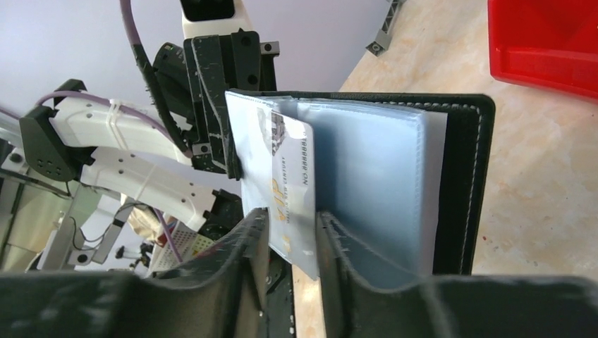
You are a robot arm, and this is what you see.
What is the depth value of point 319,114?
122 millimeters
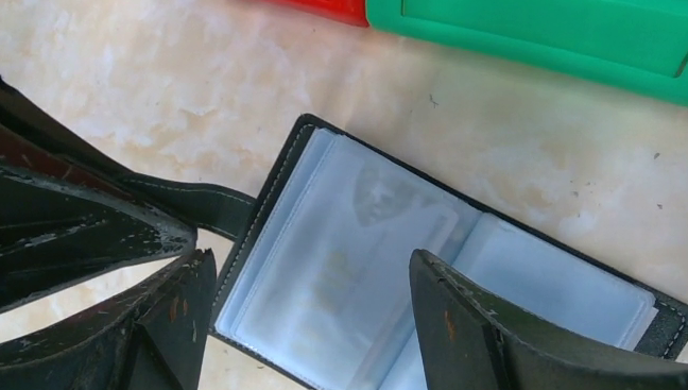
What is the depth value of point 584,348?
76 millimeters
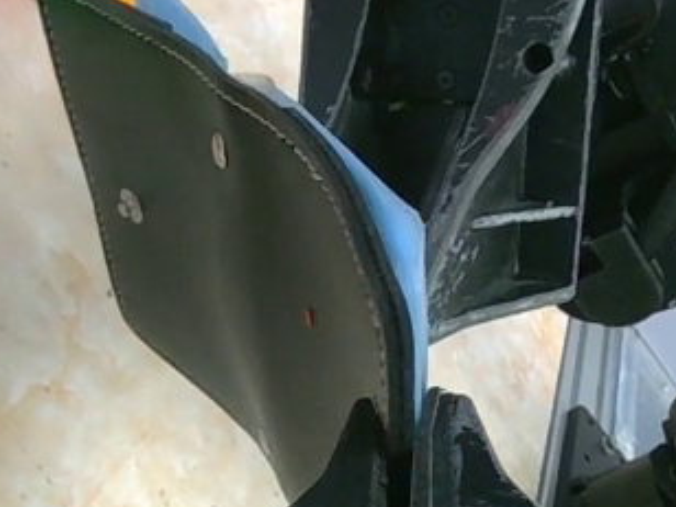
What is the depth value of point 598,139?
348 millimeters
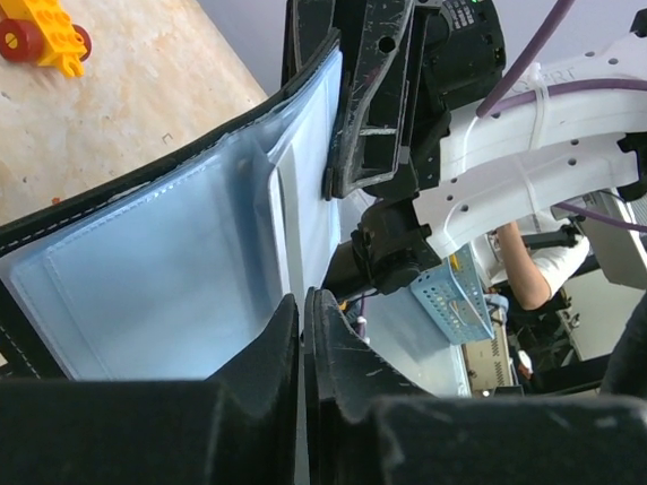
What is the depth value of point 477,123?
370 millimeters
